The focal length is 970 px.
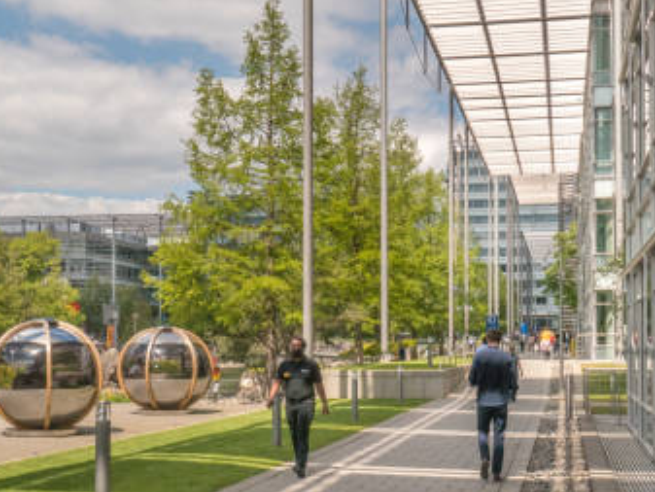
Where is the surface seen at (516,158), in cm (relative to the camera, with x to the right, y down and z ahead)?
(1357, -627, 7133)

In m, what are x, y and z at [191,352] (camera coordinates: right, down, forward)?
(-3.22, 2.53, 22.82)

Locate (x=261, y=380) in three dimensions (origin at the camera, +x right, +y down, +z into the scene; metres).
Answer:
(-1.93, 3.91, 28.20)

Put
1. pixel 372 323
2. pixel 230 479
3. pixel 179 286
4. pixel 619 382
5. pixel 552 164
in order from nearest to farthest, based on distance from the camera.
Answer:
pixel 230 479 → pixel 619 382 → pixel 179 286 → pixel 372 323 → pixel 552 164

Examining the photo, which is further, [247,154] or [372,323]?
[372,323]

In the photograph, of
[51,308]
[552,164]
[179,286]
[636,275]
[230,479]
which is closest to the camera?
[230,479]

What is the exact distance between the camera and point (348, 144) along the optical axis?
3505 cm

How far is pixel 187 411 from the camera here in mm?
23408

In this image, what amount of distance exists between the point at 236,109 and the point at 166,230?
14.3 ft

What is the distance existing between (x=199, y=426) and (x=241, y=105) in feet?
40.4

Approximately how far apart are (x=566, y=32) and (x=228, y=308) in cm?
2240

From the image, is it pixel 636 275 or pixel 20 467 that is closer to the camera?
pixel 20 467

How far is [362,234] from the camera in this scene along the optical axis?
34080 mm

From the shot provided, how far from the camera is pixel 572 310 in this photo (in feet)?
238

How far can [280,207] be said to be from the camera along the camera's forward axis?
93.3 feet

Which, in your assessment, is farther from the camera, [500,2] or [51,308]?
[51,308]

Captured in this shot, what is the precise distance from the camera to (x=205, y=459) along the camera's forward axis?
13275 millimetres

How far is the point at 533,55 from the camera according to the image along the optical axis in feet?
148

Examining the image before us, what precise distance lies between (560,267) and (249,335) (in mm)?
33194

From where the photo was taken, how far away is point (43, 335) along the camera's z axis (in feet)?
56.7

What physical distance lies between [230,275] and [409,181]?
632 inches

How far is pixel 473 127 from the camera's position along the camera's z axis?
59282mm

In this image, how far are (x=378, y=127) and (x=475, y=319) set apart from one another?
28.1 meters
